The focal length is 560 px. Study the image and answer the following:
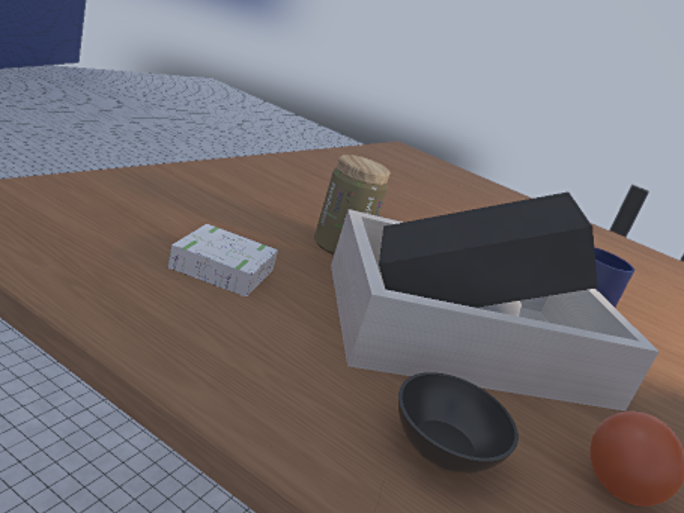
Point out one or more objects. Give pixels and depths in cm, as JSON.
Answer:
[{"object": "ball", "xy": [638, 458], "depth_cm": 40.7}, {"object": "box", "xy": [492, 253], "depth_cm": 53.2}, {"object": "jar", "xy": [352, 194], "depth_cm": 67.4}]

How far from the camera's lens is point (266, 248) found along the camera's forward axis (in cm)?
61.3

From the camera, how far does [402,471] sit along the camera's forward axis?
407 millimetres

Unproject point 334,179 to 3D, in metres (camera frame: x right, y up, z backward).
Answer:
(-0.009, 0.094, -0.686)

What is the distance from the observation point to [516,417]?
504 mm

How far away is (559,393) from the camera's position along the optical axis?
0.545 metres

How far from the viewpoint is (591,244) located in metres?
0.516

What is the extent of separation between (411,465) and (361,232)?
0.259m

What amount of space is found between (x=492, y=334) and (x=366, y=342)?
11.6 cm

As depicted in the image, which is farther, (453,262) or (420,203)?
(420,203)

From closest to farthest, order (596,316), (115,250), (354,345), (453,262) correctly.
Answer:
(354,345) < (453,262) < (115,250) < (596,316)

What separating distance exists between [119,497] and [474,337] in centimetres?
121.7

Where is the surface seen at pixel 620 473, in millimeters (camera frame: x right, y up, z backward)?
(209, -163, -413)

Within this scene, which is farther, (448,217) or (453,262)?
(448,217)

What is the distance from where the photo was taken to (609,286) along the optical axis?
700 mm

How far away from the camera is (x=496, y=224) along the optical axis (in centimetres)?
56.0

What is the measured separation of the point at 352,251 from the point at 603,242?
0.796m

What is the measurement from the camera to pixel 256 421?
0.414 m
